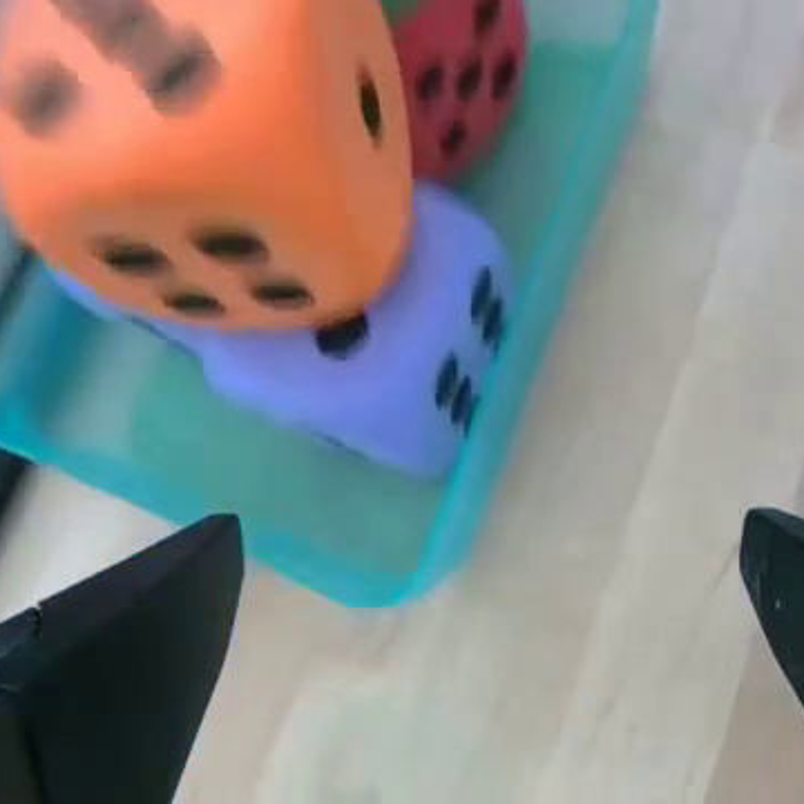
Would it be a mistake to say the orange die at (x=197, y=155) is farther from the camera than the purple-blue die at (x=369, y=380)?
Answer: yes
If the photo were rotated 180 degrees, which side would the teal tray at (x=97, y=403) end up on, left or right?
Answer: right
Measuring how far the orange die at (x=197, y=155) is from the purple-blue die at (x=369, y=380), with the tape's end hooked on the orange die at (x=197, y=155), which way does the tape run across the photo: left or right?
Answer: right
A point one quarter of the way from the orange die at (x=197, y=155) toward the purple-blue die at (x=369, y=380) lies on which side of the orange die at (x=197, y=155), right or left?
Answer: right
